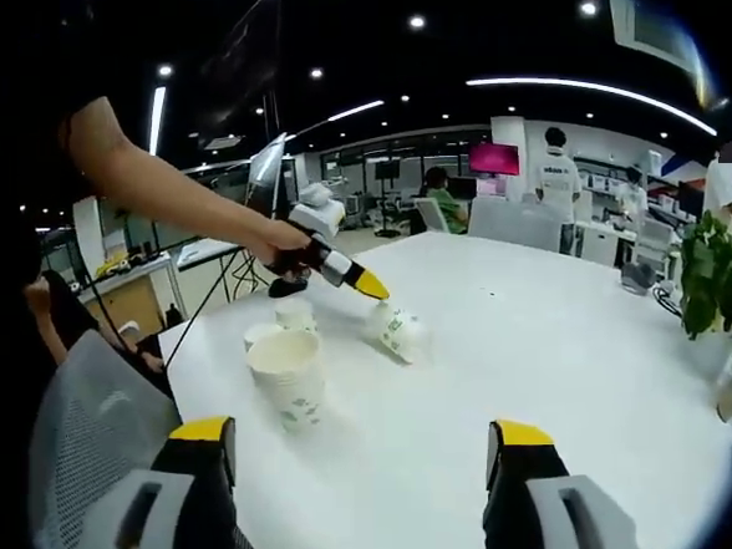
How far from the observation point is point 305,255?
1.224 ft

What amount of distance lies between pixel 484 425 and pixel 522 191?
4.839 m

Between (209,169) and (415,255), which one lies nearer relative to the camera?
(415,255)

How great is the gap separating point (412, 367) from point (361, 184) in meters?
5.412

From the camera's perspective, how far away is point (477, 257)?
2.740 feet

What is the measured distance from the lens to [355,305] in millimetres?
544

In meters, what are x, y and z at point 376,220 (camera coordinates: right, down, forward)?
(0.213, -1.074, 5.214)

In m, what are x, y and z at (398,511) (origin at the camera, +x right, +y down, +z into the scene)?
(0.030, 0.196, 0.152)

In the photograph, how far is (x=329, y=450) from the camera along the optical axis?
0.222 m

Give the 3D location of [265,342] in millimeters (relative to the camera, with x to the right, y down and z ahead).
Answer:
(-101, 68, 244)

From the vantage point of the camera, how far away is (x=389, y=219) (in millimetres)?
5123

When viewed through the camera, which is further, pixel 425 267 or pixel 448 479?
pixel 425 267

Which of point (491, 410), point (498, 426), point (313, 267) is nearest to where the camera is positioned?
point (498, 426)

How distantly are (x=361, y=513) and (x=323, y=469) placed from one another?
6.1 centimetres

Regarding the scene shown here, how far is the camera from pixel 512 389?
10.87 inches

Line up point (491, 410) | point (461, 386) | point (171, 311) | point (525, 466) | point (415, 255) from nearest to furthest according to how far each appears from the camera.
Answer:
point (525, 466) → point (491, 410) → point (461, 386) → point (415, 255) → point (171, 311)

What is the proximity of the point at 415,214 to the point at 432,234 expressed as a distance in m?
3.464

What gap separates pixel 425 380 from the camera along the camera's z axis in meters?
0.316

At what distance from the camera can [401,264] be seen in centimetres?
79.5

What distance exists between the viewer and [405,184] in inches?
199.99

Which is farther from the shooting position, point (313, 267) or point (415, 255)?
point (415, 255)

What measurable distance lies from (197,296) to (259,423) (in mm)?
3064

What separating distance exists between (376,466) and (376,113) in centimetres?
585.6
